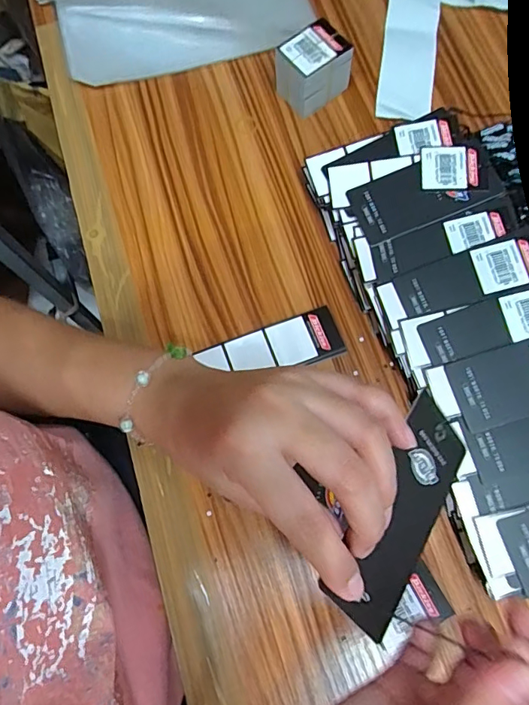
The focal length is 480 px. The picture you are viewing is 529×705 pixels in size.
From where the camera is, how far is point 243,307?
380 millimetres

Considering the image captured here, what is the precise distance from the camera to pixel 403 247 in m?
0.36

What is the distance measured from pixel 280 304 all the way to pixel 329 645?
242 millimetres

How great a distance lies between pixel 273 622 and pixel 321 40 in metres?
0.44

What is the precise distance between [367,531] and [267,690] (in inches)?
7.80

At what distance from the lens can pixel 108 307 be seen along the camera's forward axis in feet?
1.25

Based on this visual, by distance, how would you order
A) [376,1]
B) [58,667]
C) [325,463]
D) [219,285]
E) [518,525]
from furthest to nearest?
[376,1]
[219,285]
[518,525]
[58,667]
[325,463]

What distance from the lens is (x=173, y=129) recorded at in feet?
1.39

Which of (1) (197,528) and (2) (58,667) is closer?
(2) (58,667)

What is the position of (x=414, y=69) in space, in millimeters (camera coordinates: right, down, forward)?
(137, -258, 437)

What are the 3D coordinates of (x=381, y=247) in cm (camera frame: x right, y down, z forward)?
(8.7, -7.8, 35.8)

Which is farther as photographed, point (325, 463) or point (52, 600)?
point (52, 600)

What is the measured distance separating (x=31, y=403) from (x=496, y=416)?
29.6cm

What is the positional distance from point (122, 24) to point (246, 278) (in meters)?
0.28

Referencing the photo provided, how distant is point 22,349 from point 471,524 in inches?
11.81

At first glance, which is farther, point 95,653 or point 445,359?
point 445,359

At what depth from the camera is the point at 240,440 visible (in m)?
0.18

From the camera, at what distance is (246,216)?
1.312 feet

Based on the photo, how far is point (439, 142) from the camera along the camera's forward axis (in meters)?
0.37

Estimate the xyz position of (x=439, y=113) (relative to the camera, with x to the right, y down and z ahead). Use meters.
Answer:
(0.137, -0.187, 0.375)

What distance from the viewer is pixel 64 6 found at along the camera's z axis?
0.45 meters

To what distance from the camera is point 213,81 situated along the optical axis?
43.7 cm

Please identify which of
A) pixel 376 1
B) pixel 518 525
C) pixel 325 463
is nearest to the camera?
pixel 325 463
